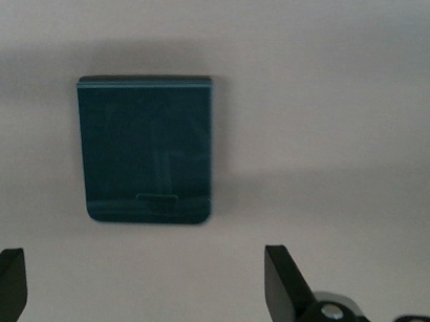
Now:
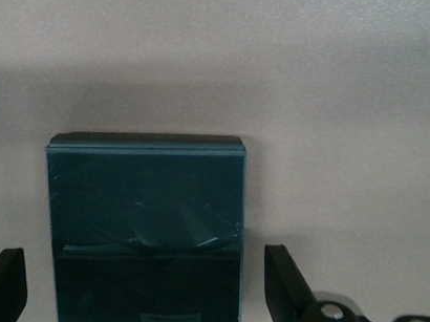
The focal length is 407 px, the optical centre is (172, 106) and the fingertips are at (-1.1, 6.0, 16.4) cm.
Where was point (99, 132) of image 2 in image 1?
[112, 75]
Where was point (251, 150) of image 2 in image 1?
[218, 87]
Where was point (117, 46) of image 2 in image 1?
[123, 13]
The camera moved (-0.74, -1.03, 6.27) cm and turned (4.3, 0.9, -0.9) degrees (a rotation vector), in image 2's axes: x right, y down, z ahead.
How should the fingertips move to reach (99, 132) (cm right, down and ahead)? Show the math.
Same point in image 1: (112, 75)
Lens distortion: small
Corrected for the turn = (112, 75) rotated by (-4.3, -0.9, 0.9) degrees = (106, 105)
Shift in y = 105 - 132 = -27 px
Pixels from centre = 105 - 106 = -1 px
Depth = (focal length × move down - pixels from centre × move ahead) / shift = (407 × (-1.03) - (-1) × 6.27) / (-27) = (-419.21 - (-6.27)) / (-27) = -412.94 / (-27) = 15.3 cm
Right of the camera = (x - centre x) × depth / focal length = (99 - 172) × 15.3 / 407 = -2.7 cm
Down from the camera = (y - centre y) × depth / focal length = (132 - 106) × 15.3 / 407 = 1.0 cm
From the fingertips = (right, down, depth) - fingertips = (-2.7, 1.0, 15.3) - (-1.1, 6.0, 16.4) = (-1.6, -5.0, -1.1) cm
If I closed now, would that point be between the fingertips? no
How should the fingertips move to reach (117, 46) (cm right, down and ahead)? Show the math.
Same point in image 1: (123, 13)
Lens distortion: small
Corrected for the turn = (123, 13) rotated by (-4.3, -0.9, 0.9) degrees = (118, 44)
Shift in y = 44 - 46 = -2 px, too small to triangulate
Estimated depth ≈ 14.9 cm
Right of the camera = (x - centre x) × depth / focal length = (117 - 172) × 14.9 / 407 = -2.0 cm
Down from the camera = (y - centre y) × depth / focal length = (46 - 106) × 14.9 / 407 = -2.2 cm
From the fingertips = (right, down, depth) - fingertips = (-2.0, -2.2, 14.9) - (-1.1, 6.0, 16.4) = (-0.9, -8.2, -1.5) cm
If I closed now, would that point be between the fingertips? no
